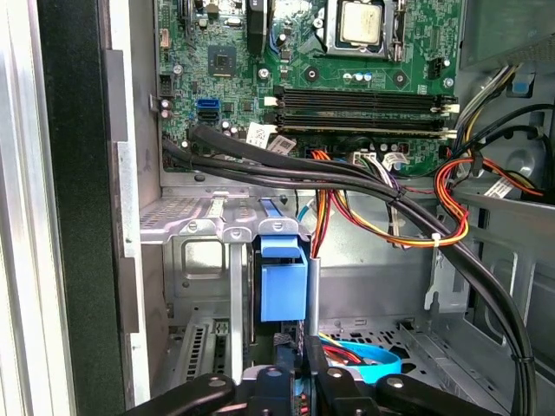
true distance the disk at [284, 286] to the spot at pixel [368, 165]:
15 centimeters
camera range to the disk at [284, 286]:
15 centimeters
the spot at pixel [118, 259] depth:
13 centimeters
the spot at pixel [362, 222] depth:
23 centimeters
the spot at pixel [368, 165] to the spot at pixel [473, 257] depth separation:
4 centimeters
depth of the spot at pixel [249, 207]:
21 centimeters
